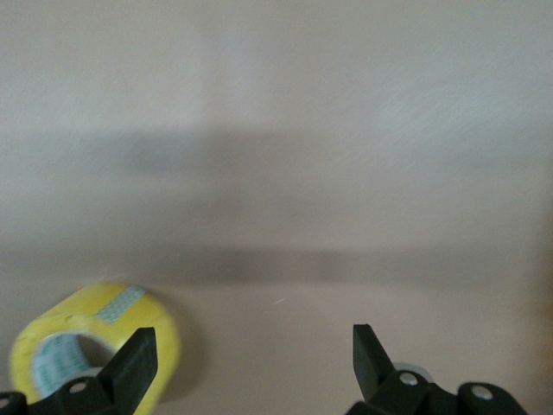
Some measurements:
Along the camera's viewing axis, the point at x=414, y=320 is 25.5 cm out.
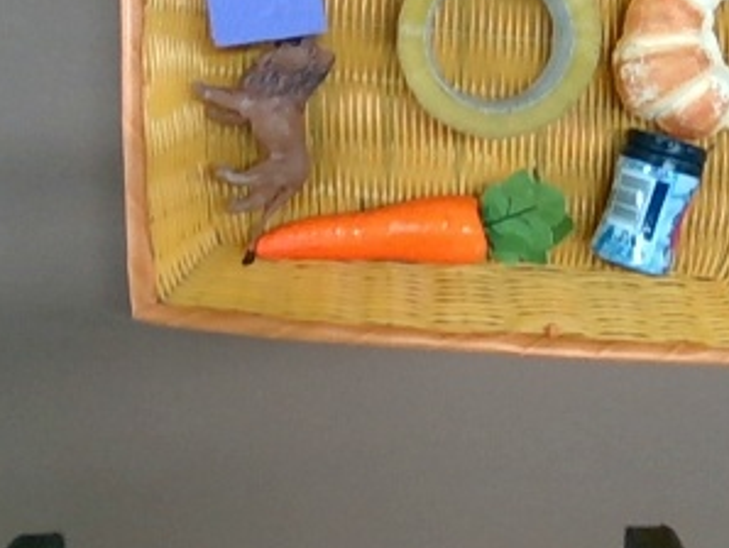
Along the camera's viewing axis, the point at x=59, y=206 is 57.9 cm out.
